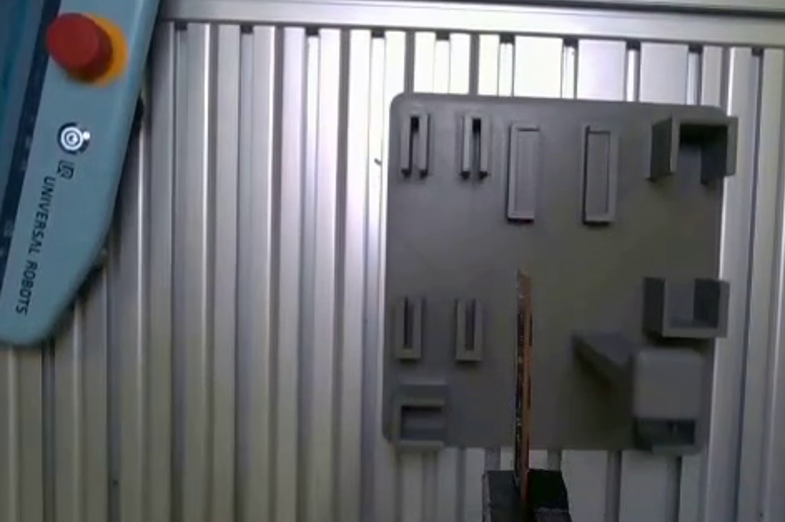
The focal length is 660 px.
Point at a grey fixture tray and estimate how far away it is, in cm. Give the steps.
Position in the image: (594, 196)
Edge pixels: (550, 446), (564, 101)
Span in the image = sqrt((564 - 550)^2 + (446 - 101)^2) = 345 px
Actual span: about 21.4 cm
Distance = focal length * actual span / span in the image = 660 * 21.4 / 345 = 40.9 cm
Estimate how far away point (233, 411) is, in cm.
41.0
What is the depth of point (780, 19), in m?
0.411
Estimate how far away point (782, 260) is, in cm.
41.8
